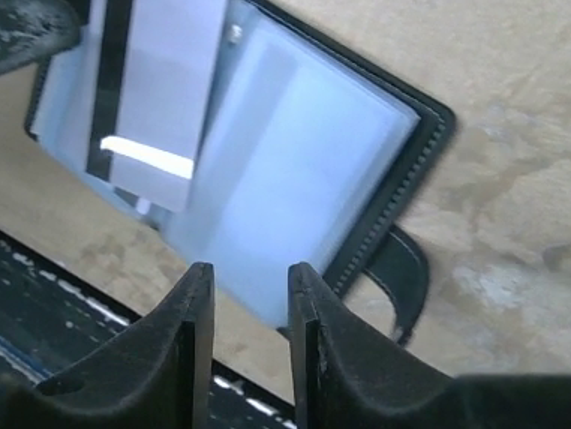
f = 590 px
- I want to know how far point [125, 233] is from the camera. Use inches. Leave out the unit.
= 10.1
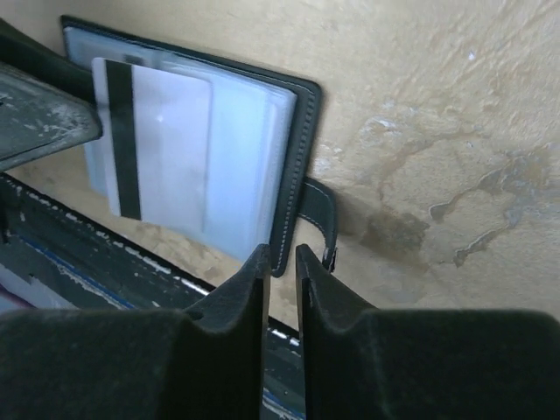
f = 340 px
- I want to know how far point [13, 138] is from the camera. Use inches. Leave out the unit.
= 5.4
